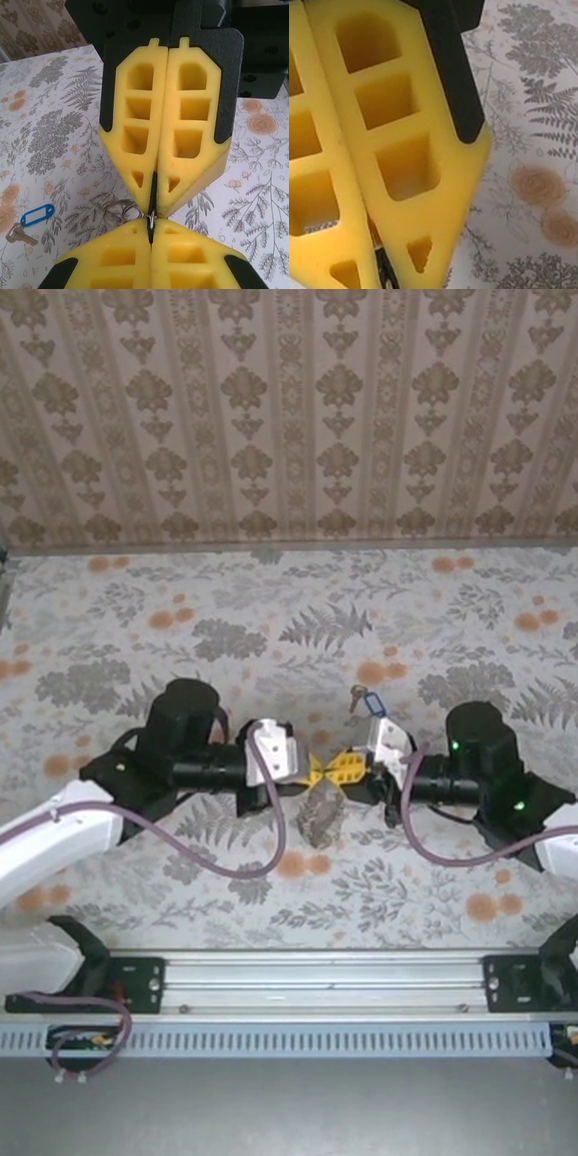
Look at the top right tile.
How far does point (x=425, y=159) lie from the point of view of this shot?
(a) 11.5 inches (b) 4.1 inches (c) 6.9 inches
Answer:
b
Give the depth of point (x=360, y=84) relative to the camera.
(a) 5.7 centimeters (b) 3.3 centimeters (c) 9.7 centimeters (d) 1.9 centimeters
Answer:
c
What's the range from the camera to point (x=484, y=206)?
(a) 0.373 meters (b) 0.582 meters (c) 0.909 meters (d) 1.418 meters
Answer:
a
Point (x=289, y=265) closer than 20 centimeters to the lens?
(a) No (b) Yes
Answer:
b
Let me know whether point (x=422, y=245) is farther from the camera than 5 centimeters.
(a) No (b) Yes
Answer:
b
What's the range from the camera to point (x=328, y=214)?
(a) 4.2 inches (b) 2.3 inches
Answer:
a
